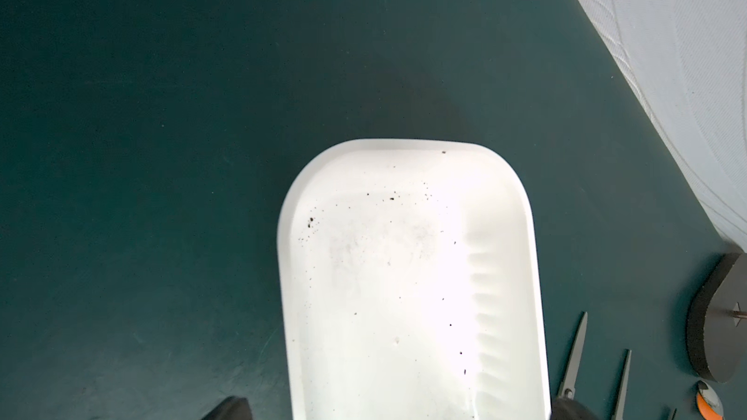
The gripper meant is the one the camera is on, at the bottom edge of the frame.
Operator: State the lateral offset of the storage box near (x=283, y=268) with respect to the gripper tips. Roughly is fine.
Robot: It comes to 6 centimeters to the left.
